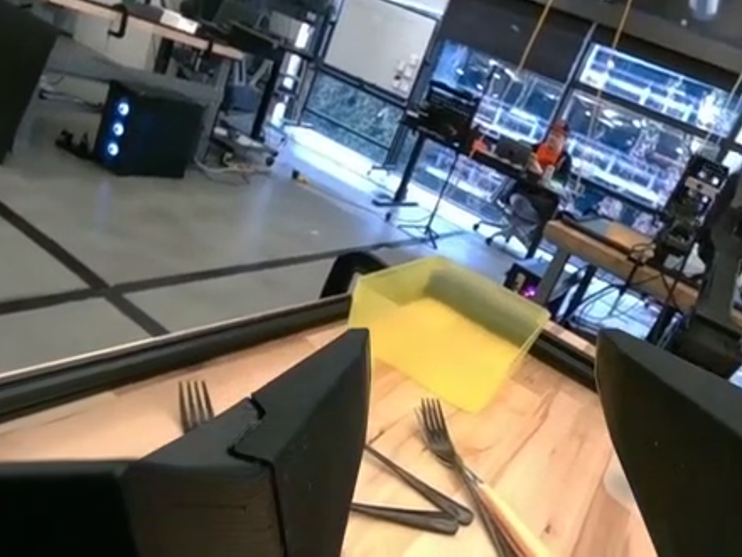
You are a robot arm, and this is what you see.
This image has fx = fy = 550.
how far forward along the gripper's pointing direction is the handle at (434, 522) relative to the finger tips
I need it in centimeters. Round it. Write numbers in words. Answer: Twenty centimetres.
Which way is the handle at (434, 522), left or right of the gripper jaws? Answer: Left.
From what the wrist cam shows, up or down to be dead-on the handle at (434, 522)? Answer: Down.
